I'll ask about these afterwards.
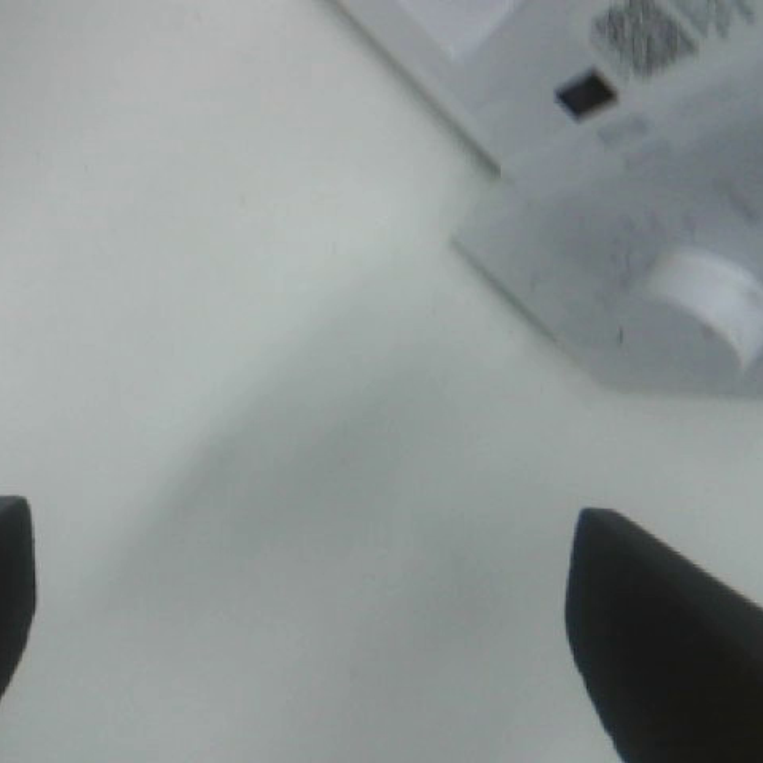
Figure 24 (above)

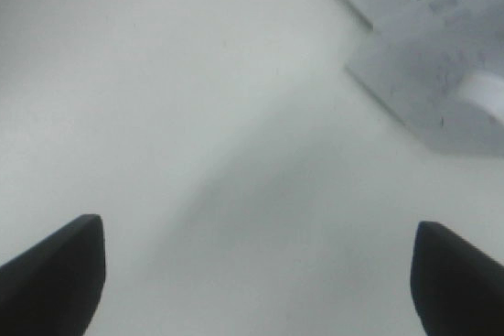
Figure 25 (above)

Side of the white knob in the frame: right.
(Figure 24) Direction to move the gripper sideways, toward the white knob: right.
